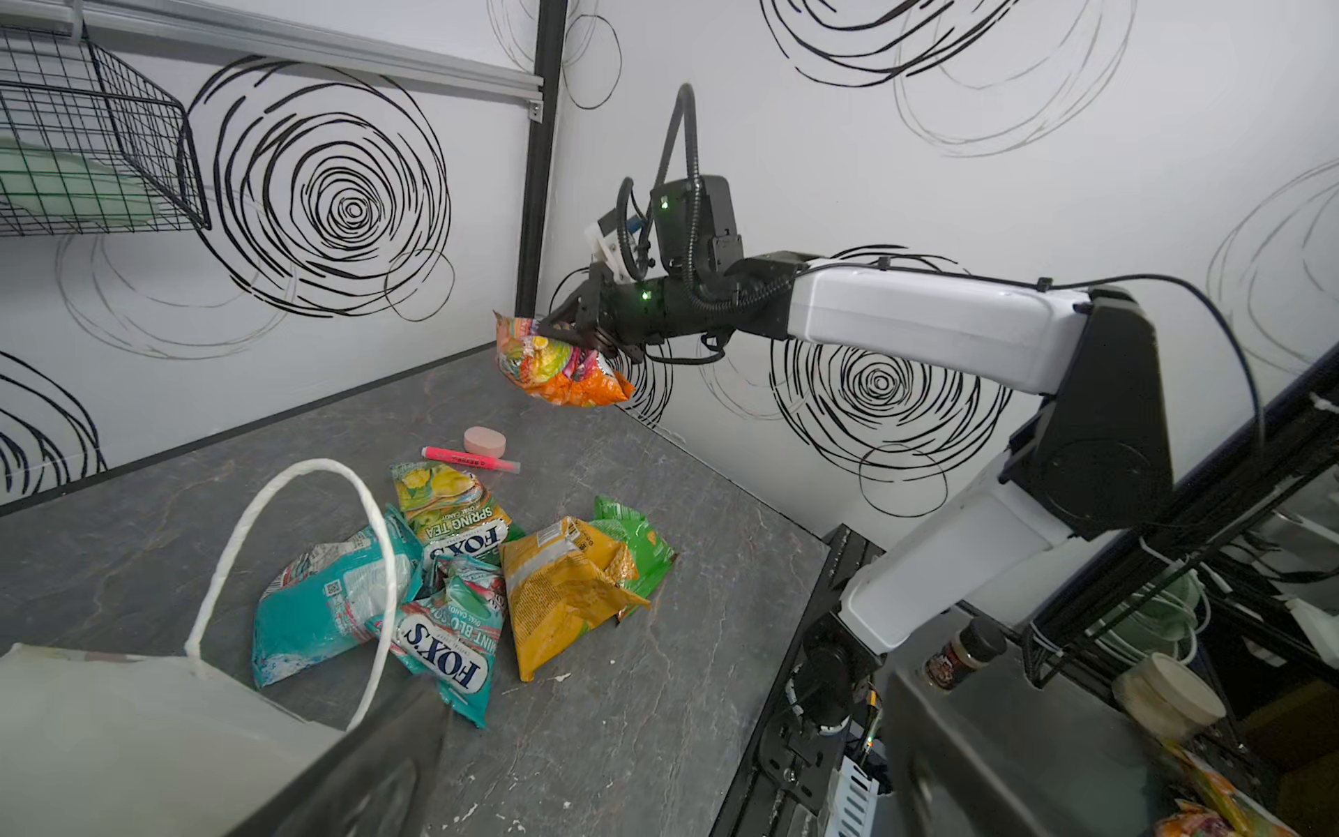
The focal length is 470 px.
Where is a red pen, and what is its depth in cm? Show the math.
Position in the image: (513, 469)
Opposite edges: (421, 451), (519, 469)
Size in the image = sqrt((519 - 421)^2 + (469 - 451)^2) = 100 px
Real size ≈ 13.4 cm
Depth = focal length * real size / size in the image = 470 * 13.4 / 100 = 63.0 cm
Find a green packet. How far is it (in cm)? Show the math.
Position in the image: (621, 521)
Opposite edges: (594, 506), (660, 582)
Size in the image = sqrt((660 - 594)^2 + (582 - 506)^2) = 101 px
Real size ≈ 12.0 cm
Depth = focal length * real size / size in the image = 470 * 12.0 / 101 = 55.8 cm
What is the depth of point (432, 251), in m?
0.762
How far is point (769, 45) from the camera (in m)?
0.594
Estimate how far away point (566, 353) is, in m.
0.512
